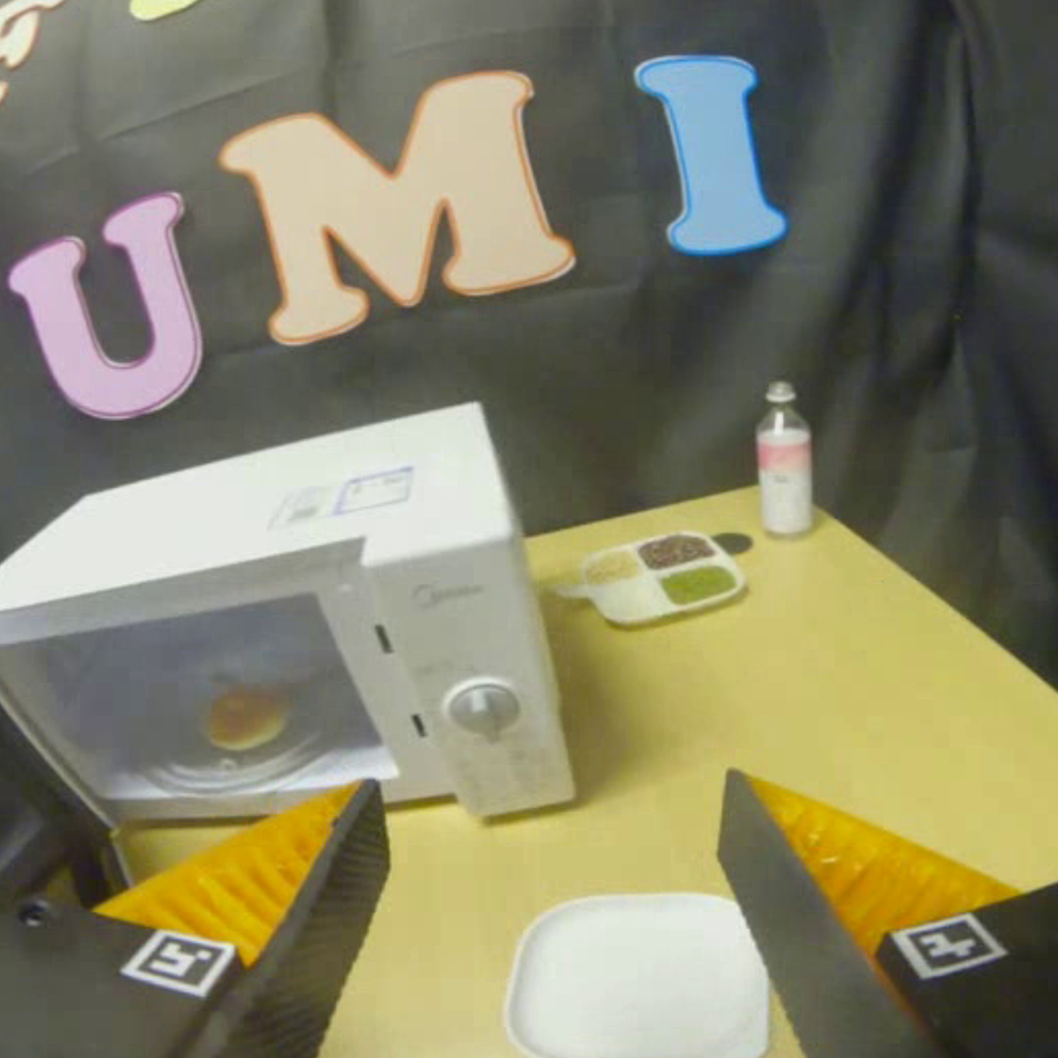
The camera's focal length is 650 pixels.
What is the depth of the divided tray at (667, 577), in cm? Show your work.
Actual span ≈ 16.9 cm
Edges: (582, 598), (735, 559)
Apparent span = √((735 − 582)² + (598 − 559)²) = 158 px
Depth = focal length × actual span ÷ apparent span = 650 × 16.9 ÷ 158 = 69.5 cm
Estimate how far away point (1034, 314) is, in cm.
62.9
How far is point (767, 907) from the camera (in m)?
0.099
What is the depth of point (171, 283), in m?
0.627
